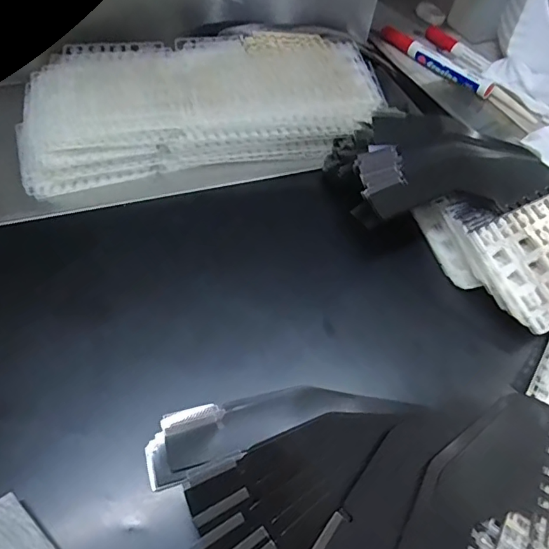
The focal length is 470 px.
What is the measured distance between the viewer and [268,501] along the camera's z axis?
219mm

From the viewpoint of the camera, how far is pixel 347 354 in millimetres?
285

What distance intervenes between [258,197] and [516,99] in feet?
0.978

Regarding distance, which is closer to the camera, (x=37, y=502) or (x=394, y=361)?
(x=37, y=502)

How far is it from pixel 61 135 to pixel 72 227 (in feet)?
0.225

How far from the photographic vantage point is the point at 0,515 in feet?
0.683

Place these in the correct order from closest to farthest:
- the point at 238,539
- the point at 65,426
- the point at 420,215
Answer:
the point at 238,539 → the point at 65,426 → the point at 420,215

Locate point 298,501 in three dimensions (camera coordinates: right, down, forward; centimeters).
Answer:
(1.1, 10.6, 21.9)

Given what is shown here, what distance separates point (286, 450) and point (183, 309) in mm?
110

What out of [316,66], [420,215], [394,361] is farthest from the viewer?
[316,66]

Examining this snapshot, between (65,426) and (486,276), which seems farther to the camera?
(486,276)

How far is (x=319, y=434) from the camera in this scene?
0.779 ft

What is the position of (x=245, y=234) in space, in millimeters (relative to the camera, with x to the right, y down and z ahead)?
(-21, -29, 342)

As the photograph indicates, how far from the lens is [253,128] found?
0.364 metres

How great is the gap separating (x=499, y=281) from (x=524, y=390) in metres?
0.069

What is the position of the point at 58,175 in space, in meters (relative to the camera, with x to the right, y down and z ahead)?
(-0.155, -0.071, 0.338)

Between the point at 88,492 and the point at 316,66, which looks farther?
the point at 316,66

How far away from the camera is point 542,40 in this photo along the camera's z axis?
1.577 feet

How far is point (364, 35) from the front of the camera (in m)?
0.500

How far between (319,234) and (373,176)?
0.058 meters

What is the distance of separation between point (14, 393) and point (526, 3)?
54.8 cm

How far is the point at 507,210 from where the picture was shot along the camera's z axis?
1.045ft

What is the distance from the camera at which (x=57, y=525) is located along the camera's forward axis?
0.217m
